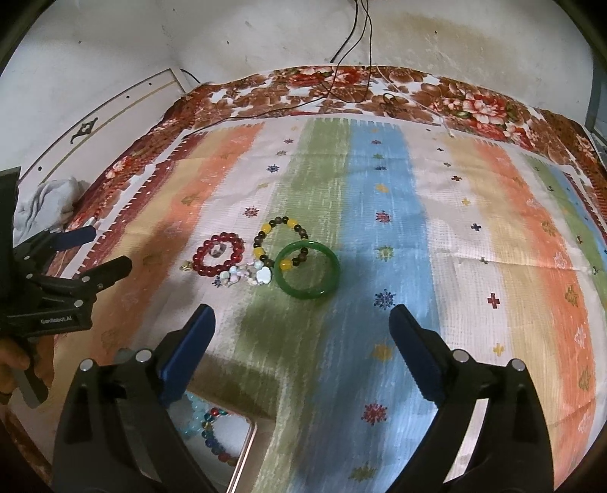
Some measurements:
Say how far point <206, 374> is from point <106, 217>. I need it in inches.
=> 18.3 in.
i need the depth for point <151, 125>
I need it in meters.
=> 0.766 m.
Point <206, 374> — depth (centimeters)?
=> 19.6 cm.
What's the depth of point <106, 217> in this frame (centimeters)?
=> 40.0 cm.
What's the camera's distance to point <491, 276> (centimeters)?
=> 21.8 cm.
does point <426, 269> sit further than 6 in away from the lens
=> Yep.
